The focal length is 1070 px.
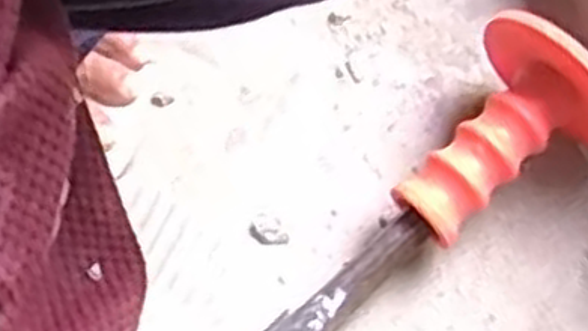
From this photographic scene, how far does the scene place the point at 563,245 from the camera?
47.2 centimetres

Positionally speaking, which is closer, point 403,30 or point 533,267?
point 533,267

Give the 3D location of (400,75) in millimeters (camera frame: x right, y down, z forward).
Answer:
(51, -43, 511)

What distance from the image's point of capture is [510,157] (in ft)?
1.47

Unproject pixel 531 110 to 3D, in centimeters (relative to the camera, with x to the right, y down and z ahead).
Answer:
(10.1, -2.3, 45.5)

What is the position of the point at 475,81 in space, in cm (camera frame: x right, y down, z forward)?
(8.7, -4.0, 51.0)

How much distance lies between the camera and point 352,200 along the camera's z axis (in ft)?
1.57

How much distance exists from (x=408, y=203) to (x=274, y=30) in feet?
0.41

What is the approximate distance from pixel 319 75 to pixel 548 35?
0.390 ft

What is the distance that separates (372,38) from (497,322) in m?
0.15

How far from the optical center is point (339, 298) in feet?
1.43

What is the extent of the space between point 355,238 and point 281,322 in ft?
0.19

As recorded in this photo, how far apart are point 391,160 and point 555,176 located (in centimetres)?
7.6

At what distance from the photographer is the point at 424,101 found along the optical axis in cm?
50.7

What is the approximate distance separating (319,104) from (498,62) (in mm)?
85

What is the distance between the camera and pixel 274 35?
522 mm

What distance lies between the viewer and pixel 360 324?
454 millimetres

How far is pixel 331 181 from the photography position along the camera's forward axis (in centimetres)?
48.4

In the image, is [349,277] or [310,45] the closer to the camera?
[349,277]

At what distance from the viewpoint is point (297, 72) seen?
51.2cm

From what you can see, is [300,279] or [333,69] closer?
[300,279]
